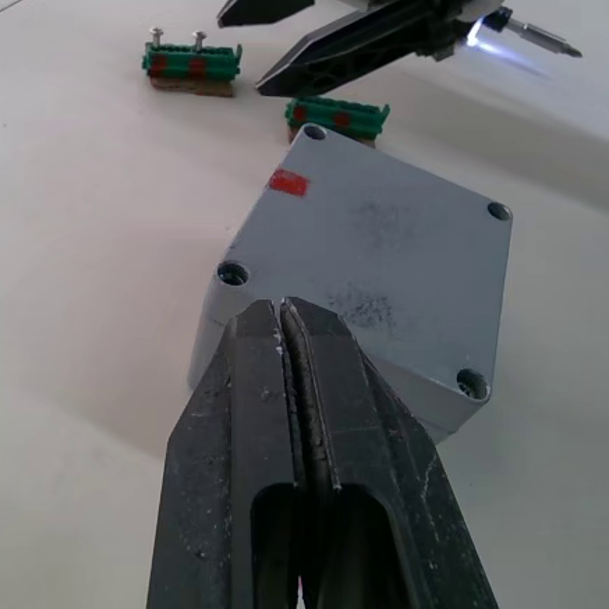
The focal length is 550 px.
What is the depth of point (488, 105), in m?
0.291
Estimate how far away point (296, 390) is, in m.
0.071
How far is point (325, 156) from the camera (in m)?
0.167
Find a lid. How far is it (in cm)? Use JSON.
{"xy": [392, 240], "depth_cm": 14.9}
